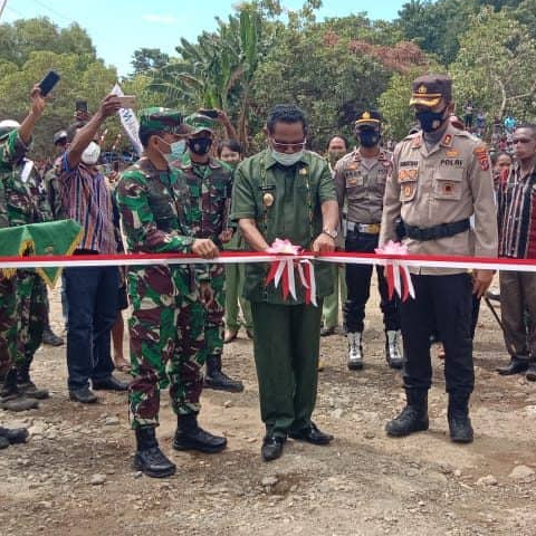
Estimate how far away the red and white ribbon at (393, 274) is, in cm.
457.0
